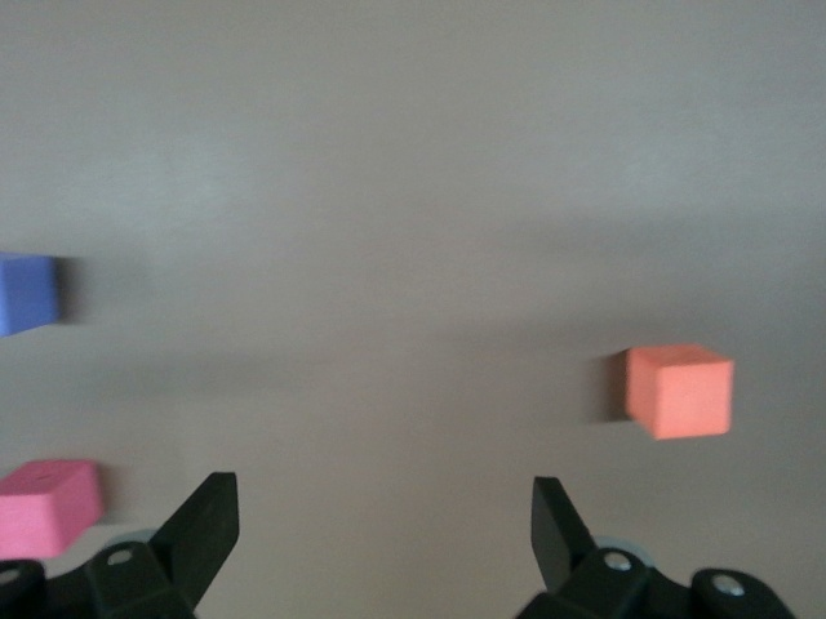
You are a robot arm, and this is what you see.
### Toward which side of the image, left or right, must the block at column 678, row 396 move to be horizontally centred?
left

### Toward the purple cube at column 27, row 276 in the image: is the block at column 678, row 396 moved up or down?
up

### is the purple cube at column 27, row 276 on the left or right of the robot's hand in this shot?
left

